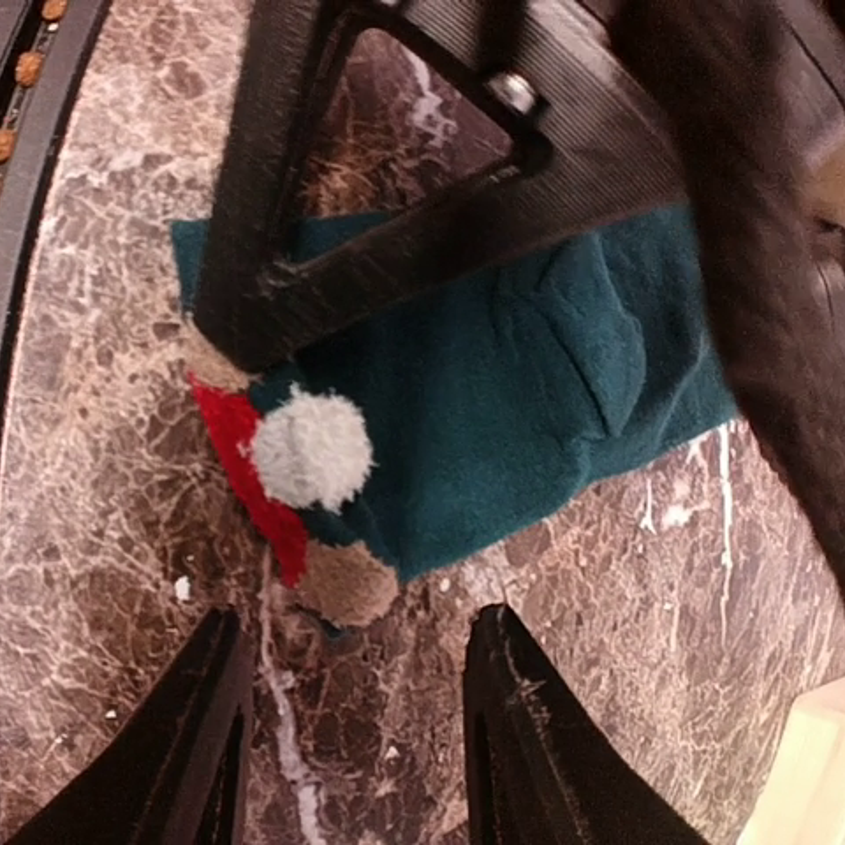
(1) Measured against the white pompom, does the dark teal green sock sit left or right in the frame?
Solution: Right.
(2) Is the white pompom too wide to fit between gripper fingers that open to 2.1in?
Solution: No.
